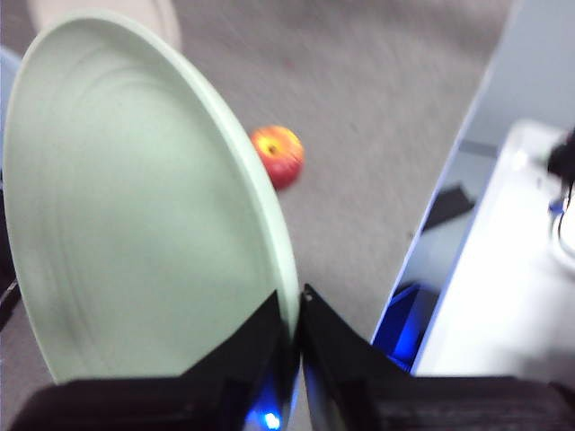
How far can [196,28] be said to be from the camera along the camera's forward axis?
591mm

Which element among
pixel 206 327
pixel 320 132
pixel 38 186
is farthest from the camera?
pixel 320 132

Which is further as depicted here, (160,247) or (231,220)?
(160,247)

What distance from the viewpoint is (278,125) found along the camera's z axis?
1.748ft

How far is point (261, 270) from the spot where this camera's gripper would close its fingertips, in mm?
21

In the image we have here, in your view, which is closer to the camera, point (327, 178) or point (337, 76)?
point (327, 178)

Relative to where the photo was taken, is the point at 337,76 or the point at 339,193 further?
the point at 337,76

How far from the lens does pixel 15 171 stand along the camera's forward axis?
0.208 metres

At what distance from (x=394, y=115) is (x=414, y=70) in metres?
0.077

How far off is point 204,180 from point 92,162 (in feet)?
0.236

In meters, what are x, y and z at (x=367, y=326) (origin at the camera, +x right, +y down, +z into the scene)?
(0.080, 0.120, 0.443)

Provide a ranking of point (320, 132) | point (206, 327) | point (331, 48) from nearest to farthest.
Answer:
point (206, 327), point (320, 132), point (331, 48)

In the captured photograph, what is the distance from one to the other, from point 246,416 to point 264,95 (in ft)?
1.700

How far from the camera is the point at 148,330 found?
20.1 cm

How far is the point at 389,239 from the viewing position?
0.476m

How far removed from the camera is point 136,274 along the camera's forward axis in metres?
0.197

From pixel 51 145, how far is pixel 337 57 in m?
0.450

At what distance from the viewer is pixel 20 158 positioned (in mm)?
204

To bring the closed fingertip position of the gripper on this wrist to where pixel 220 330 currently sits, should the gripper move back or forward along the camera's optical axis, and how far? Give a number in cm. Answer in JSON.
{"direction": "forward", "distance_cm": 3.6}

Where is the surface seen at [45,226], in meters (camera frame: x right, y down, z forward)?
(-0.134, 0.006, 0.221)

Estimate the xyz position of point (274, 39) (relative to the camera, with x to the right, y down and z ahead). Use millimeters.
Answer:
(-28, -250, 580)

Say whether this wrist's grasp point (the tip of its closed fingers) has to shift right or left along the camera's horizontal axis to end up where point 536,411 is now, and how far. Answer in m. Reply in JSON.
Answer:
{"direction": "right", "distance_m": 0.031}

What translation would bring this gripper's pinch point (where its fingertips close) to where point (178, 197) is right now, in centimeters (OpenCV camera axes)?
(-4.7, -3.4, 3.3)

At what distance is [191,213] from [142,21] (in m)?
0.388

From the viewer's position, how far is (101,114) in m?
0.178

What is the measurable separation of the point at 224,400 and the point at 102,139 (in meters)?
0.160

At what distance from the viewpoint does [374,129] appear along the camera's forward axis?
1.724 ft
